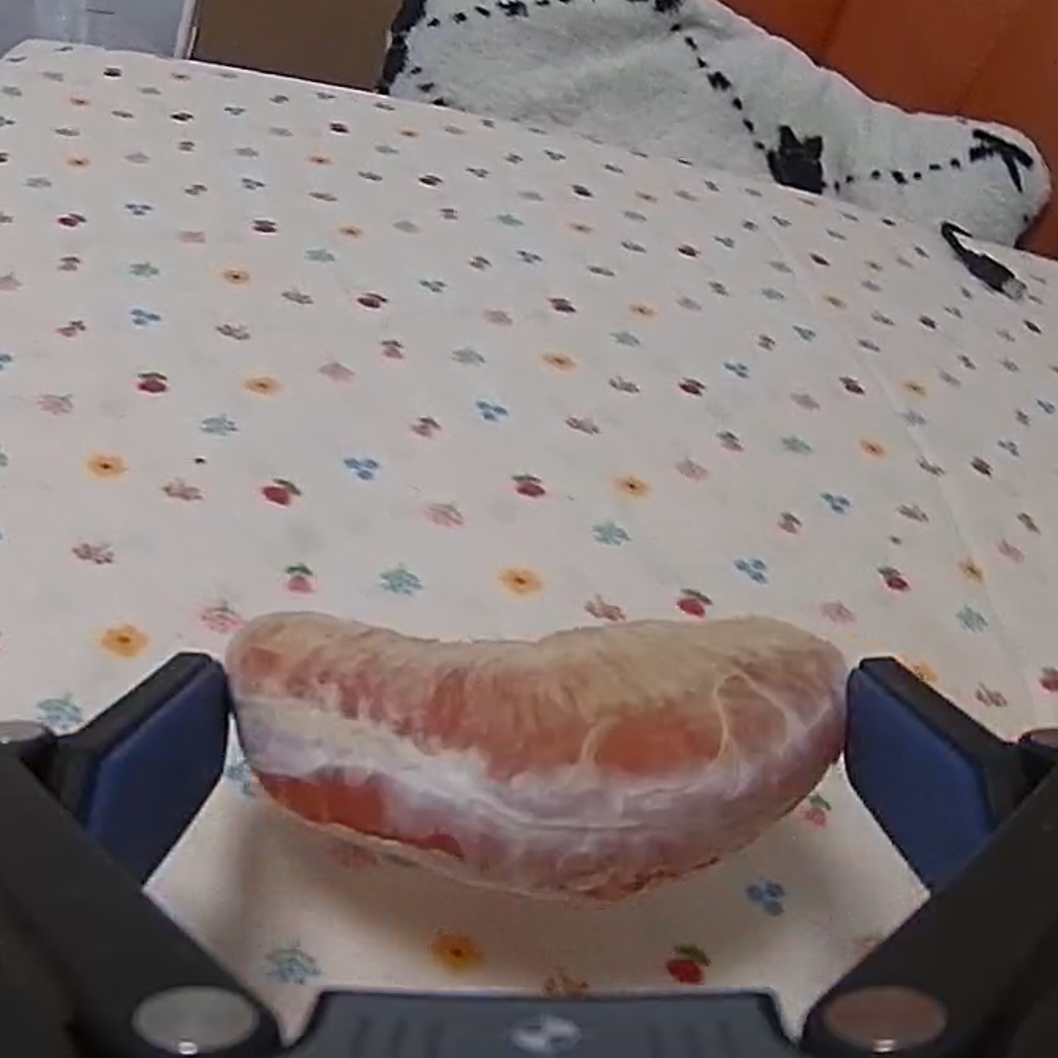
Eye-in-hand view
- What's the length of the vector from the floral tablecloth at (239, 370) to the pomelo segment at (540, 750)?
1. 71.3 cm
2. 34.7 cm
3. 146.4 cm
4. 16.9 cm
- 4
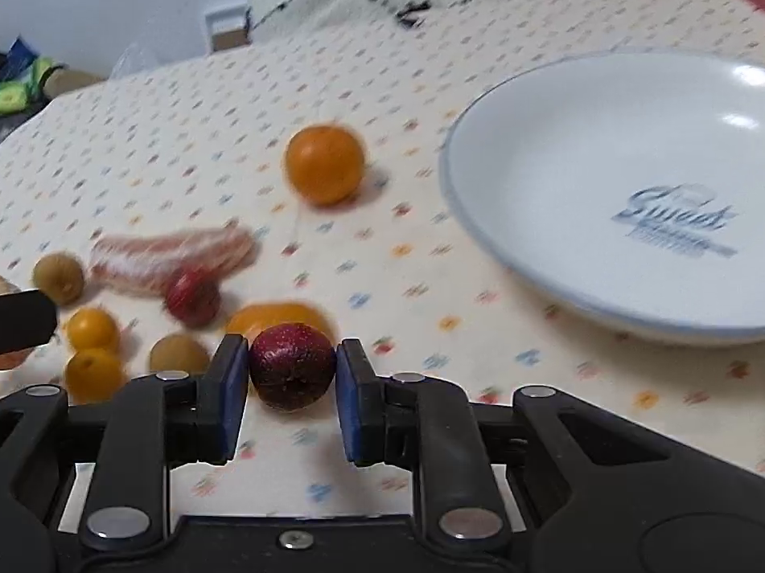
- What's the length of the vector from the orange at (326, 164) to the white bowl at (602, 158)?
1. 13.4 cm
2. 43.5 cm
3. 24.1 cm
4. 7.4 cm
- 1
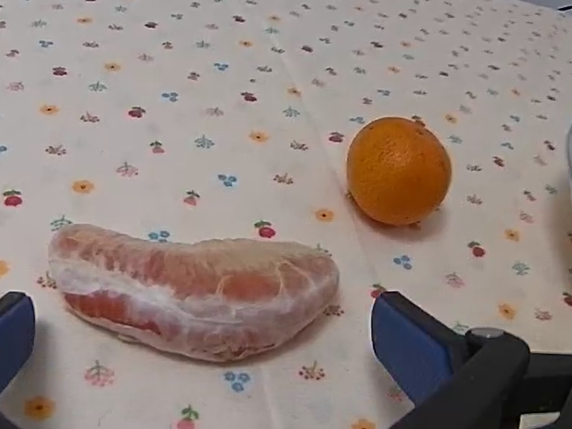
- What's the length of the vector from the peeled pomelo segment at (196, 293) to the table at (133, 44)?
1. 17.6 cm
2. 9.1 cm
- 1
